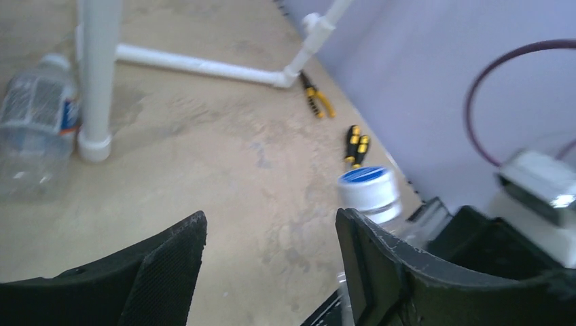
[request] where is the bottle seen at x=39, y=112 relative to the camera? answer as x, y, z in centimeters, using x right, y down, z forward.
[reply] [-28.0, -5.9, 31.9]
